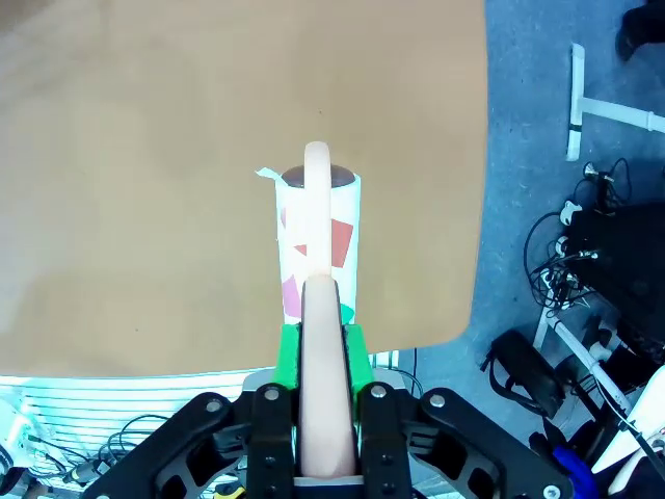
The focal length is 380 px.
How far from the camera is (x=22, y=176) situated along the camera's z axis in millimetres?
344

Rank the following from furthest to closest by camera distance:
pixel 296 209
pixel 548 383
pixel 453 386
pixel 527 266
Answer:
pixel 453 386 → pixel 527 266 → pixel 548 383 → pixel 296 209

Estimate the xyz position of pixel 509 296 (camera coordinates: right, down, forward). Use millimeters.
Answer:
(879, 203, 1722)

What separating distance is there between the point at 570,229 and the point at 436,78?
5.247 ft

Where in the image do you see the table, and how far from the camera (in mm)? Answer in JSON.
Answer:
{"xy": [156, 155], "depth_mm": 369}

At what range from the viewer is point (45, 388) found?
59.8 centimetres

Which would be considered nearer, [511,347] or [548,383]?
[548,383]

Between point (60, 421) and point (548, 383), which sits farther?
point (548, 383)

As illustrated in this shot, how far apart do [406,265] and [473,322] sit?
1455 millimetres

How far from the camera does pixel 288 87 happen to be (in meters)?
0.36

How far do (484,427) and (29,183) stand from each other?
51.1 cm

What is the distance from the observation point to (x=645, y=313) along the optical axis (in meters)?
0.99

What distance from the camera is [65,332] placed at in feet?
1.46

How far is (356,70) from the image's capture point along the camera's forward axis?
14.21 inches

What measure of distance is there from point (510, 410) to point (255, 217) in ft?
7.85

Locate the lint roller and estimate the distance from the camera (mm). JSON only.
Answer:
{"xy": [317, 228], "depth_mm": 168}

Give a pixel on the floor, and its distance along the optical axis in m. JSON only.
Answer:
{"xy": [509, 250], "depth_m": 1.603}

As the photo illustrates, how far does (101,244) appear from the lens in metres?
0.40

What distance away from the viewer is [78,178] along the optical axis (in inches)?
14.23

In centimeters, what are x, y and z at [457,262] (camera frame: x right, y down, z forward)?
(16.6, 0.9, 48.1)
